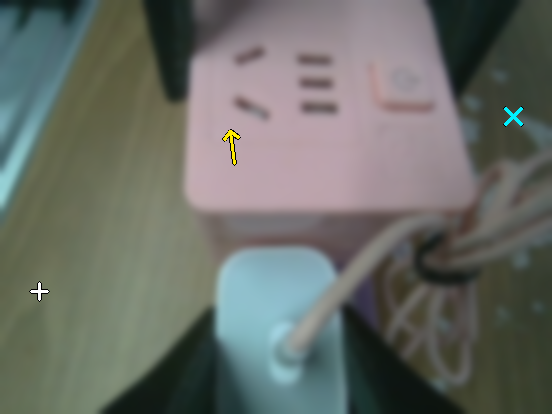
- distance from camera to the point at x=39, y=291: 154 mm
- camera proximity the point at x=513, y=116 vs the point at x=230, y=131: the point at x=230, y=131
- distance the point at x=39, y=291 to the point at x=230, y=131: 144 mm
